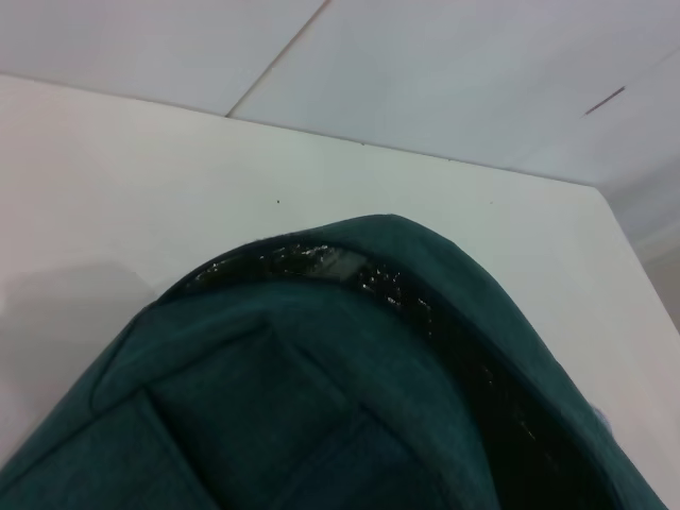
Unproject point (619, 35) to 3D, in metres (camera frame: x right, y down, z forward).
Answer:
(0.232, -0.180, 0.529)

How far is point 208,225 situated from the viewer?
0.400 m

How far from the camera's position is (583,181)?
846mm

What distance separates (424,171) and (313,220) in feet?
0.585

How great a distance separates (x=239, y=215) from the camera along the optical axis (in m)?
0.422

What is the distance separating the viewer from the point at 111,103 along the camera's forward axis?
0.394m

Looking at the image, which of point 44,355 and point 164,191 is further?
point 164,191

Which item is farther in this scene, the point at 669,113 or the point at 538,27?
the point at 669,113

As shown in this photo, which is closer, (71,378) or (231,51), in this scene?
(71,378)

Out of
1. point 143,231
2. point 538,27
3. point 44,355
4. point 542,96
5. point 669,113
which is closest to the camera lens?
point 44,355

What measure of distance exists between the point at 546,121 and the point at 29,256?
50.1 centimetres

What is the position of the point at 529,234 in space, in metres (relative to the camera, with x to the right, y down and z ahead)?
(0.210, -0.026, 0.695)

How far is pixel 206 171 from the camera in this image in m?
0.420

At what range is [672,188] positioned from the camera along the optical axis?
3.280ft

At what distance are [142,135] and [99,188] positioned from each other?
0.181ft

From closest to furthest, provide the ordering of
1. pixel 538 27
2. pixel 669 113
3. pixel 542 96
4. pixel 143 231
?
pixel 143 231 < pixel 538 27 < pixel 542 96 < pixel 669 113

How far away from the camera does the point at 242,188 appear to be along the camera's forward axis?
1.428 feet

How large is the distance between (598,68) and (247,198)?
344 millimetres

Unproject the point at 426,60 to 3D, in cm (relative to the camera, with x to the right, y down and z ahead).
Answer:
(6.8, -14.4, 47.4)

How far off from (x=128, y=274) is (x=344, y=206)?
202mm

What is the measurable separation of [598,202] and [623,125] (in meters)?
0.182

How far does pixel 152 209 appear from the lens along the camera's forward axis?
37.6 centimetres

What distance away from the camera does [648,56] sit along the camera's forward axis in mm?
579
